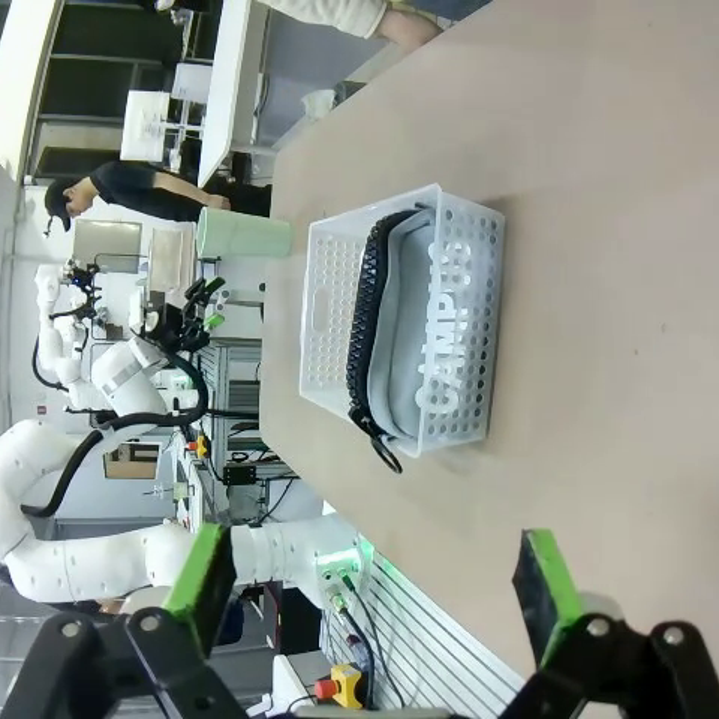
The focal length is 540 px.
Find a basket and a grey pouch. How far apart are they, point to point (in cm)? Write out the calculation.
Basket: at (456, 358), depth ≈ 42.2 cm
Grey pouch: at (387, 340), depth ≈ 44.8 cm
Gap across the image ≈ 5.5 cm
Depth gap = 44.8 - 42.2 = 2.6 cm
Distance = √(gap across the image² + depth gap²) = √(5.5² + 2.6²) = 6.1 cm
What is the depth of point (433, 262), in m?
0.40
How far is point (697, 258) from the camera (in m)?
0.27
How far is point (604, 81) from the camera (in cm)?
31.6
